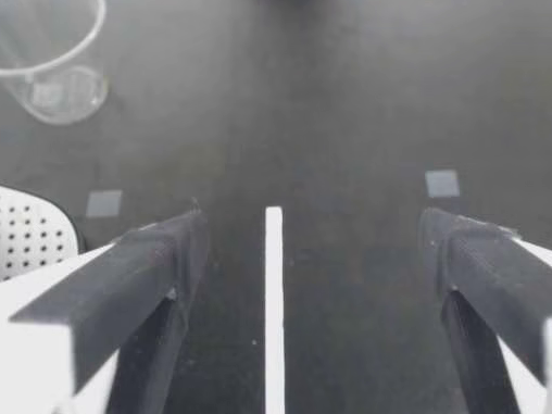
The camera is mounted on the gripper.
* **far object the point at x=170, y=12 vs the point at x=20, y=267:** point at x=170, y=12
* **deeper object, the point at x=455, y=182 vs the point at x=127, y=46:** point at x=127, y=46
* **the point at x=512, y=25 camera depth (centimetres):** 50
* **the point at x=149, y=110 depth from viewpoint (centimetres):** 49
* **measured depth of the point at x=241, y=204 (centimetres):** 44
* **measured distance the point at x=170, y=12 to the point at x=512, y=25 (centimetres):** 26
* **the point at x=455, y=182 ↔ the point at x=149, y=110 distance (centimetres):** 21
